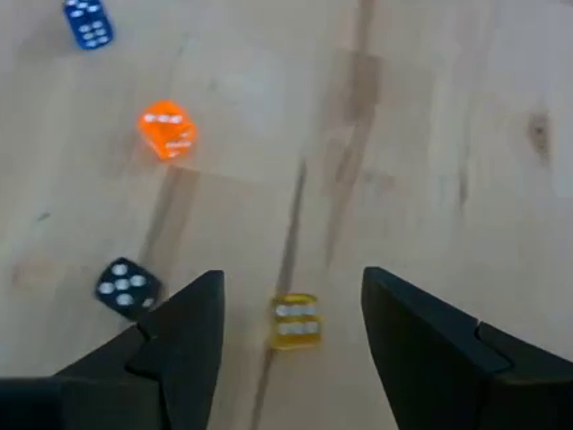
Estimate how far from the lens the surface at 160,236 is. 0.133 metres
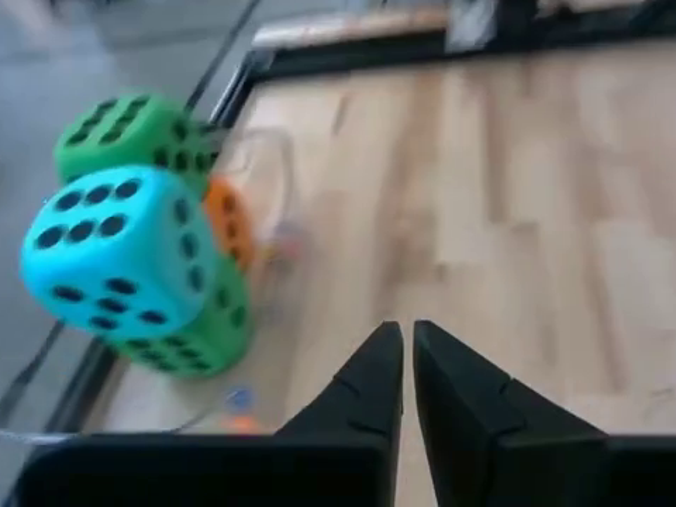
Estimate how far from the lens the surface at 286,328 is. 0.386 metres
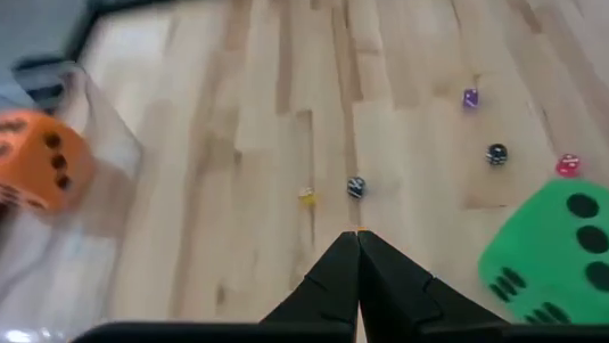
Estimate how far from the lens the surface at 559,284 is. 0.192 metres
